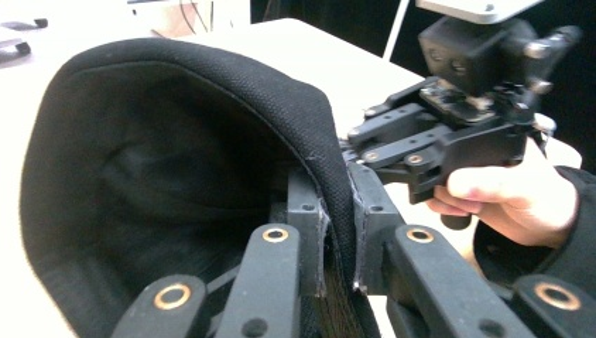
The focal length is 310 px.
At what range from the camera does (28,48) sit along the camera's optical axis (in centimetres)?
144.8

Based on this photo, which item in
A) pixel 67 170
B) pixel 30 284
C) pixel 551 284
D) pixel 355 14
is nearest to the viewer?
pixel 551 284

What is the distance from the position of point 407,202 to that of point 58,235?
28.2 centimetres

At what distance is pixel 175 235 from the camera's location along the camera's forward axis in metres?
0.176

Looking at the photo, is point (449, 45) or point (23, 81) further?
point (23, 81)

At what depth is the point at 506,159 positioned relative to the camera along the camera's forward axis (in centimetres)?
16.7

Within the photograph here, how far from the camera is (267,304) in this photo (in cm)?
5.1

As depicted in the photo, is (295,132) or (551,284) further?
(295,132)

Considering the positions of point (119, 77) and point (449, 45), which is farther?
point (449, 45)

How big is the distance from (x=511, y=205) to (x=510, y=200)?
0.010 meters

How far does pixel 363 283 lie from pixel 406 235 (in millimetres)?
22

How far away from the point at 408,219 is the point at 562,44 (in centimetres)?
18.5

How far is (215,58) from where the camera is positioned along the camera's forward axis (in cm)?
8.5

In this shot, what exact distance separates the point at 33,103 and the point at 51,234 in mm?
288

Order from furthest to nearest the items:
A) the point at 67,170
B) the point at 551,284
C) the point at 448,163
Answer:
the point at 448,163 > the point at 67,170 > the point at 551,284

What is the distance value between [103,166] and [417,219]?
0.264 m

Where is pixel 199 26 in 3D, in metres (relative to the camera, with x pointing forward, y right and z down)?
(1.650, -0.531, -0.771)

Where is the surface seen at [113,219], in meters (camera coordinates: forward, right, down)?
(0.159, -0.096, 0.027)

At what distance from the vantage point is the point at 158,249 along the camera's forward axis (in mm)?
171

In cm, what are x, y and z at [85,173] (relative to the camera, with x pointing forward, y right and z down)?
(13.3, -9.3, 0.2)

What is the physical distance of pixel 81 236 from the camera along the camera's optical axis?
0.479ft

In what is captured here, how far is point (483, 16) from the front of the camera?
149 mm

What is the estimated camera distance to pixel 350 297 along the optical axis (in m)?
0.086
